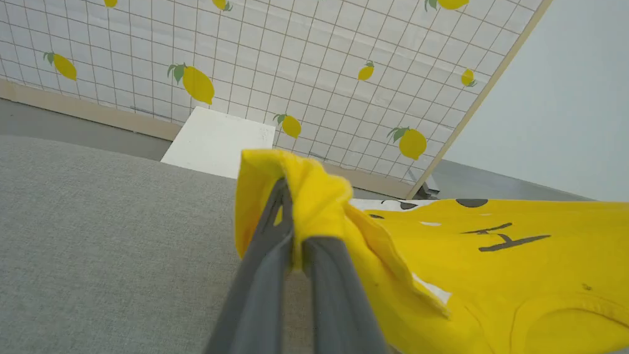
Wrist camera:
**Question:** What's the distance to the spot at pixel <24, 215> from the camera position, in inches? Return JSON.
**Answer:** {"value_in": 8.4}

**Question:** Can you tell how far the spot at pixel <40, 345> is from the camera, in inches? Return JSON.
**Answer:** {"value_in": 6.3}

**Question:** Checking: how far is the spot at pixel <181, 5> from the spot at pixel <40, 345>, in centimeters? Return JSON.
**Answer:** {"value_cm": 64.5}

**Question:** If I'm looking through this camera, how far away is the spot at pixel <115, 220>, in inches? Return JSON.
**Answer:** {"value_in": 9.3}

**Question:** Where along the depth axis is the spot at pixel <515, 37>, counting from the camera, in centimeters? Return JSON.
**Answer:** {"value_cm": 66.9}

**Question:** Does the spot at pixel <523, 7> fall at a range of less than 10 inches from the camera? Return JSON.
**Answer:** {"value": false}

